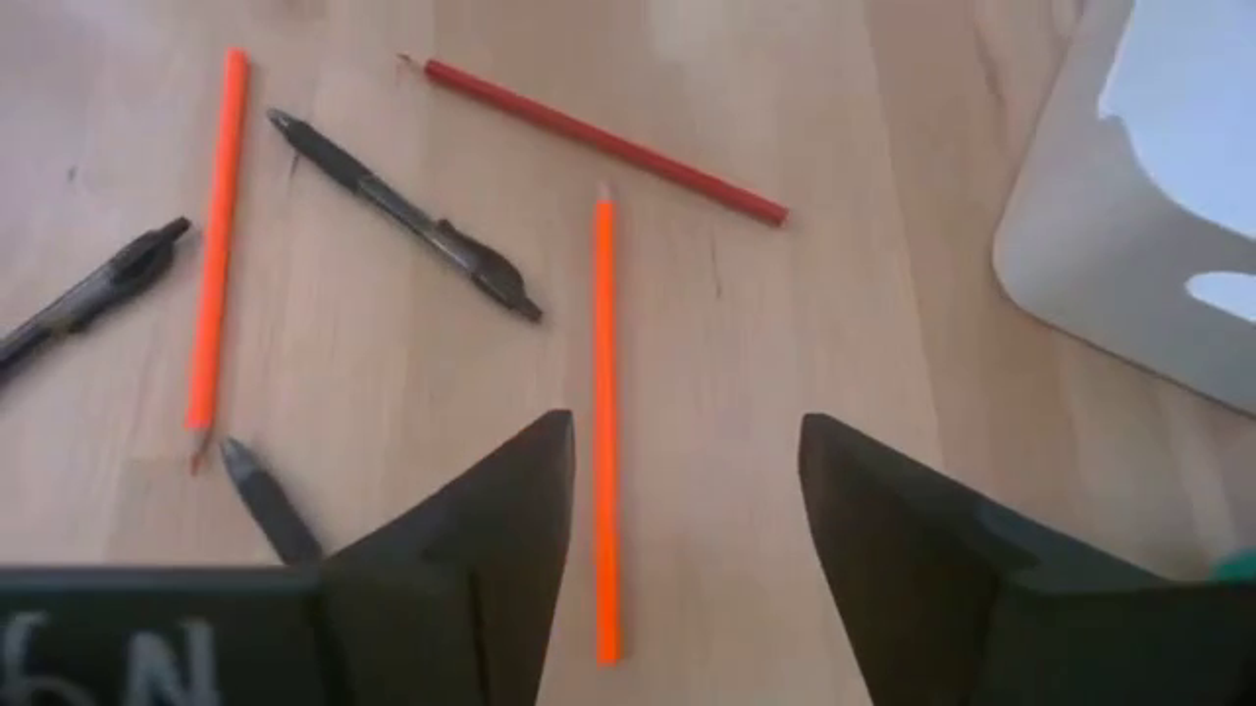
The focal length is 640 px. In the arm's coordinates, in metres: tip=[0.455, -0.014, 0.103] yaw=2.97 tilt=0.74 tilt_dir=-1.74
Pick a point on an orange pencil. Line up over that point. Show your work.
Orange pencil: at (603, 424)
Going straight down, the gripper lands at: (660, 529)
Offset right in the image ≈ -0.020 m
Offset up in the image ≈ 0.034 m
Image right, in the arm's axes = (cos(yaw), sin(yaw)) = (cos(2.97), sin(2.97)) = (-0.985, 0.171)
Image up, in the arm's axes = (-sin(yaw), cos(yaw)) = (-0.171, -0.985)
Move = offset right * image right + offset up * image up = -0.020 * (-0.985, 0.171) + 0.034 * (-0.171, -0.985) = (0.014, -0.037) m
Target = tip + move = (0.455, -0.014) + (0.014, -0.037) = (0.469, -0.051) m
Length of the move = sqrt(0.014^2 + (-0.037)^2) = 0.040 m
Lined up before the move (within 0.02 m)? 0.040 >= 0.02, so no
